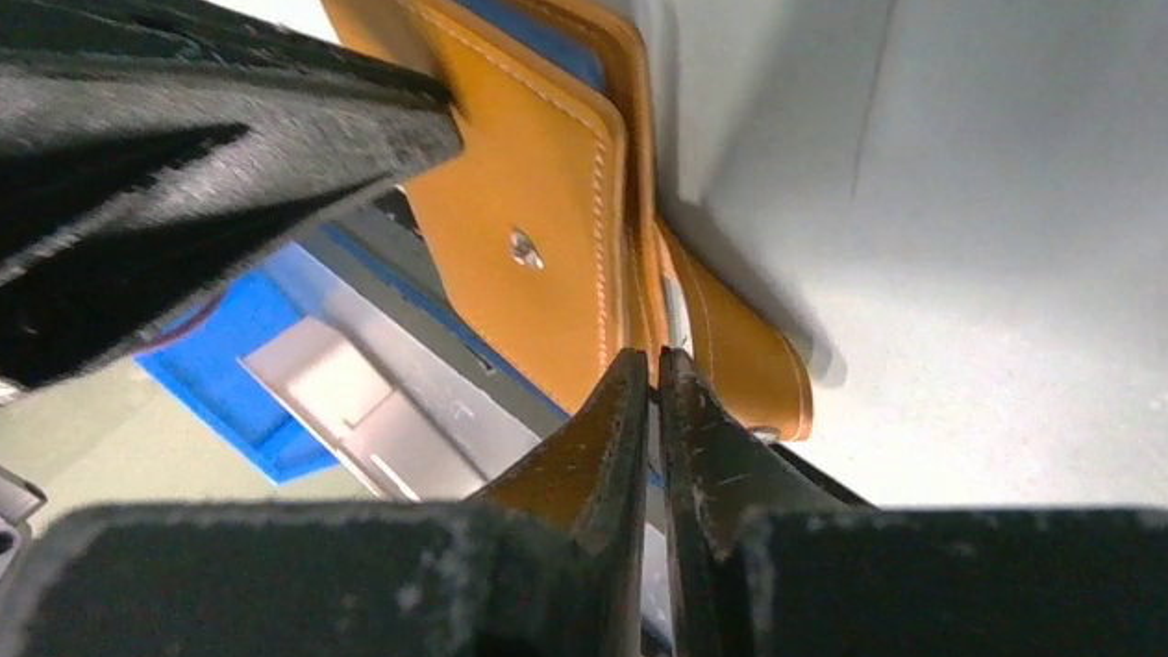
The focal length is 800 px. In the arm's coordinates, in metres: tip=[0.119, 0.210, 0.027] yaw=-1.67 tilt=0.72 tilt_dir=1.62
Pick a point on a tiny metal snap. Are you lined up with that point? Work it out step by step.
Tiny metal snap: pixel (521, 245)
Spot straight below the gripper: (686, 325)
Error right in the picture ≈ -0.035 m
Error up in the picture ≈ 0.003 m
Picture right, in the arm's axes = (cos(yaw), sin(yaw)) = (cos(-1.67), sin(-1.67)) = (-0.099, -0.995)
Picture up, in the arm's axes = (-sin(yaw), cos(yaw)) = (0.995, -0.099)
Move = error right * picture right + error up * picture up = -0.035 * (-0.099, -0.995) + 0.003 * (0.995, -0.099) = (0.006, 0.035) m
Goal = tip + move = (0.119, 0.210) + (0.006, 0.035) = (0.125, 0.245) m
Length of the move = sqrt(0.006^2 + 0.035^2) = 0.036 m
Lined up (within 0.02 m)? 0.036 >= 0.02, so no
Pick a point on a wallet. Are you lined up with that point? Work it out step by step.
Wallet: pixel (576, 284)
Spot straight below the gripper: (686, 325)
Error right in the picture ≈ -0.020 m
Error up in the picture ≈ 0.005 m
Picture right, in the arm's axes = (cos(yaw), sin(yaw)) = (cos(-1.67), sin(-1.67)) = (-0.099, -0.995)
Picture up, in the arm's axes = (-sin(yaw), cos(yaw)) = (0.995, -0.099)
Move = error right * picture right + error up * picture up = -0.020 * (-0.099, -0.995) + 0.005 * (0.995, -0.099) = (0.007, 0.019) m
Goal = tip + move = (0.119, 0.210) + (0.007, 0.019) = (0.126, 0.229) m
Length of the move = sqrt(0.007^2 + 0.019^2) = 0.02025 m
Lined up (within 0.02 m)? 0.02025 >= 0.02, so no
